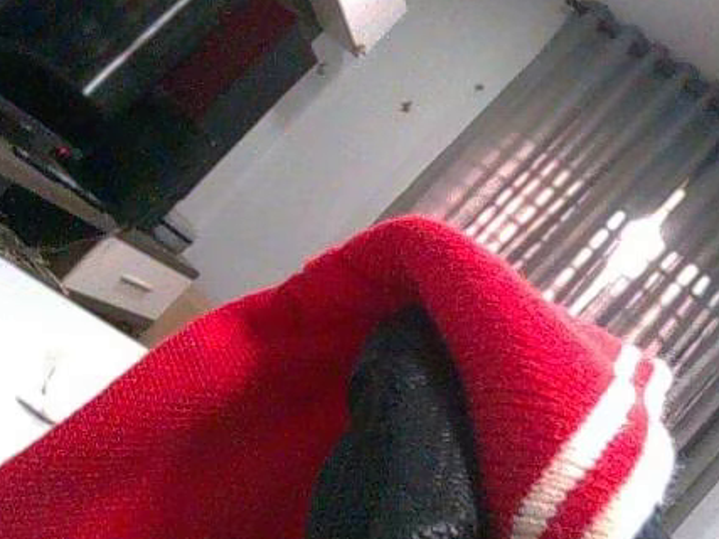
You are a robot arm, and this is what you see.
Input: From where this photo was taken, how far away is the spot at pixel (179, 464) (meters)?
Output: about 0.097 m
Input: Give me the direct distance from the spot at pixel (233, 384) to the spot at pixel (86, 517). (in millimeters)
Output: about 27 mm
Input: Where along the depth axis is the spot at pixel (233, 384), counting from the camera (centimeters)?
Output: about 9.8 cm
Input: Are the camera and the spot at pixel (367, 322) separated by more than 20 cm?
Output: no
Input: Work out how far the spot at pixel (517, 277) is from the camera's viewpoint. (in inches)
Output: about 2.9 in
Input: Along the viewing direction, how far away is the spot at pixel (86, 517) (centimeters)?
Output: about 9.5 cm
